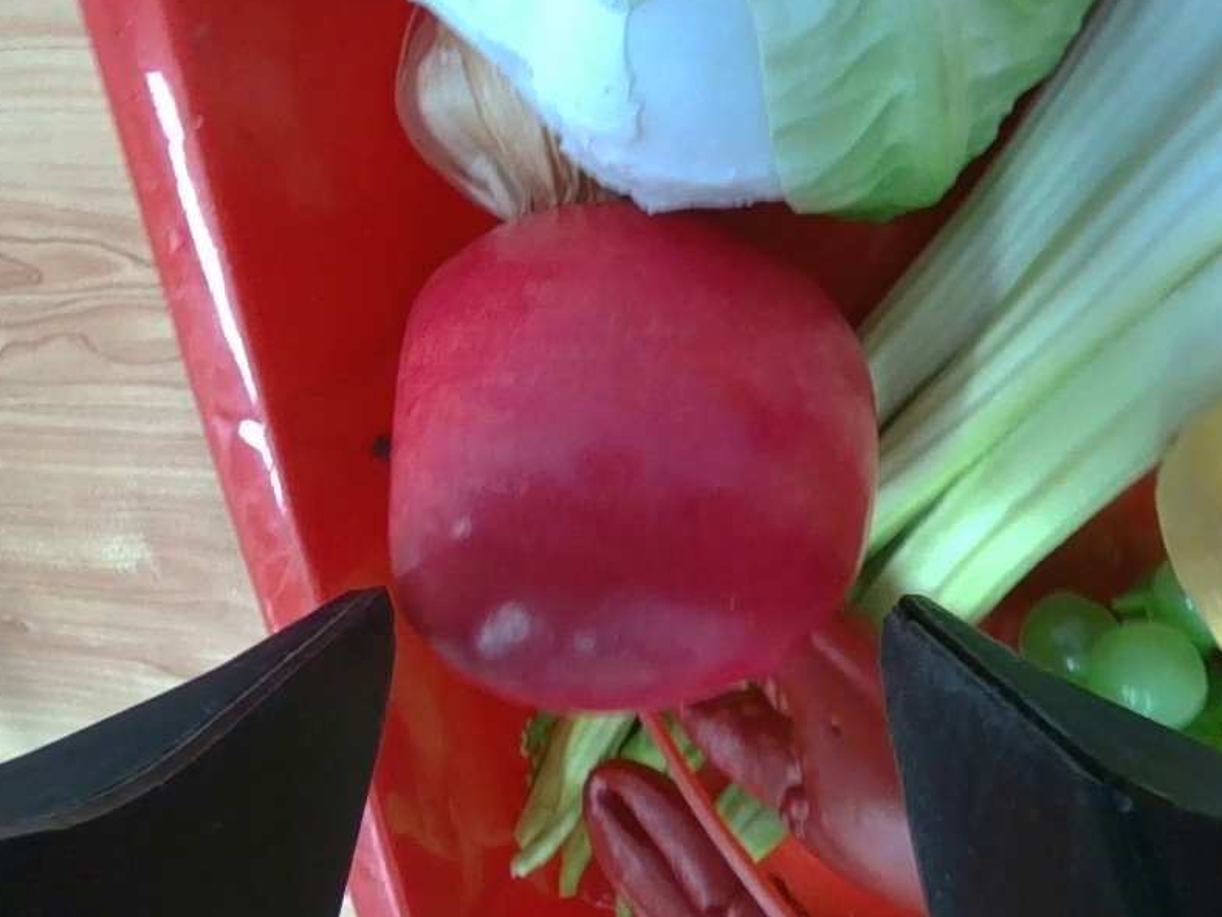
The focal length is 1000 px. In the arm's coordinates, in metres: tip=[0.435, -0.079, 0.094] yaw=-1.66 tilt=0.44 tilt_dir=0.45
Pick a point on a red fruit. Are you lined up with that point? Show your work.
Red fruit: pixel (635, 434)
Where the gripper would land: (628, 610)
Offset right in the image ≈ 0.003 m
Offset up in the image ≈ 0.032 m
Image right, in the arm's axes = (cos(yaw), sin(yaw)) = (cos(-1.66), sin(-1.66)) = (-0.089, -0.996)
Image up, in the arm's axes = (-sin(yaw), cos(yaw)) = (0.996, -0.089)
Move = offset right × image right + offset up × image up = 0.003 × (-0.089, -0.996) + 0.032 × (0.996, -0.089) = (0.032, -0.006) m
New position = tip + move = (0.435, -0.079) + (0.032, -0.006) = (0.467, -0.085) m
Length of the move = √(0.032² + (-0.006)²) = 0.033 m
Lined up (within 0.02 m)? 0.033 ≥ 0.02, so no
